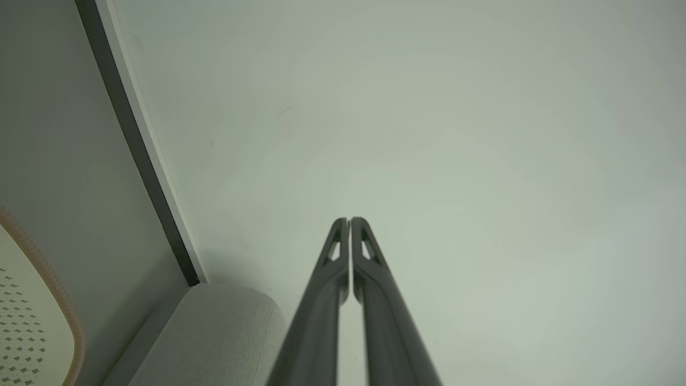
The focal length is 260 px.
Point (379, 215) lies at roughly 688 millimeters from the camera.
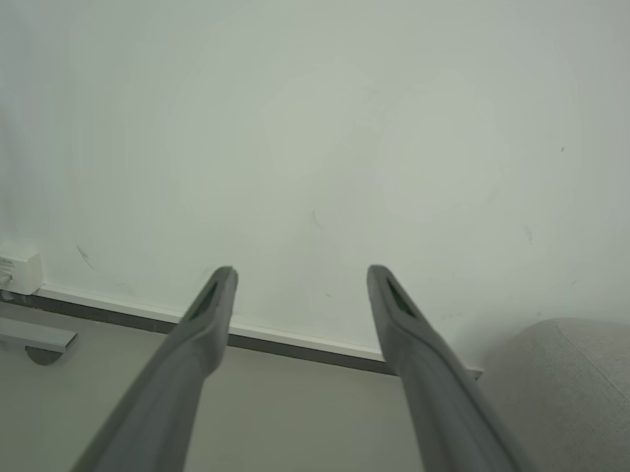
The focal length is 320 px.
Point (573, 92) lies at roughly 563 millimeters from the camera.
